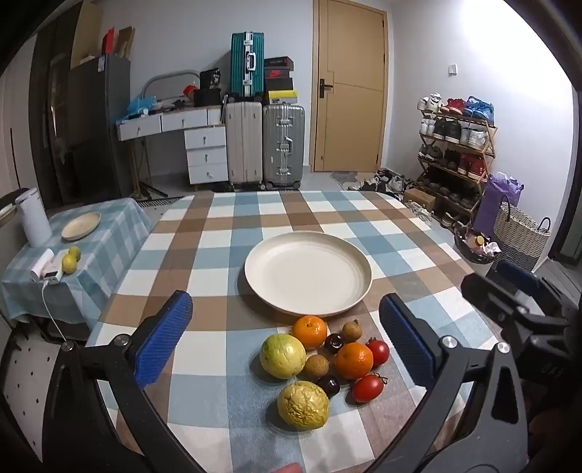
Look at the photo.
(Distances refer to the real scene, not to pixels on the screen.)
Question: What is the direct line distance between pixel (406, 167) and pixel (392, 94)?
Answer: 51.5 in.

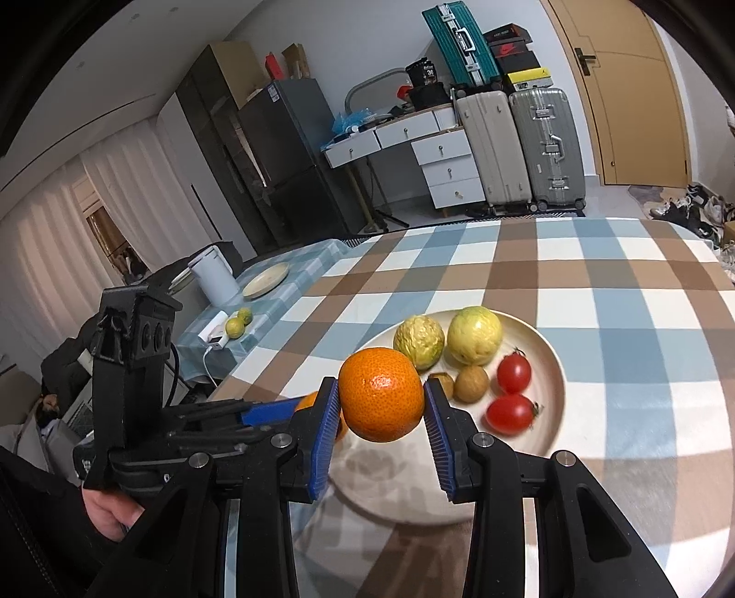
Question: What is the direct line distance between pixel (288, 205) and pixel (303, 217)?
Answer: 9.6 in.

